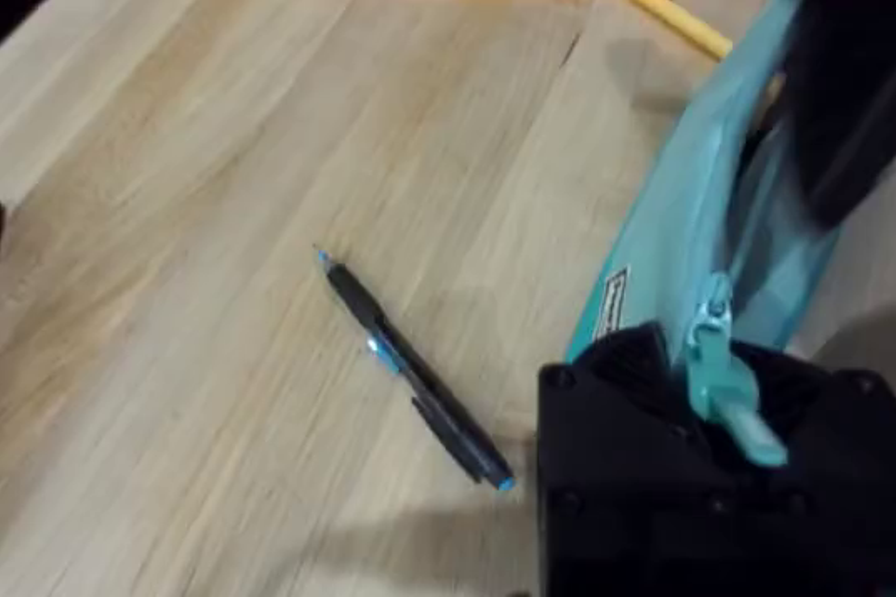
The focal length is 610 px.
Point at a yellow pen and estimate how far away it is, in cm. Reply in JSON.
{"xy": [683, 22], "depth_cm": 34.6}
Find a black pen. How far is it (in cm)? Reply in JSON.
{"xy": [416, 377], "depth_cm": 26.6}
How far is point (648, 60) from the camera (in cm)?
34.5
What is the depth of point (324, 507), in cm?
25.2
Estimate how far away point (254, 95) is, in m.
0.34
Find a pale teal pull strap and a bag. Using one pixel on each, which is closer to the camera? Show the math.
Pale teal pull strap: at (728, 377), depth ≈ 16.8 cm
Bag: at (666, 247), depth ≈ 19.6 cm
Depths: 16.8 < 19.6
Closer to the camera: pale teal pull strap
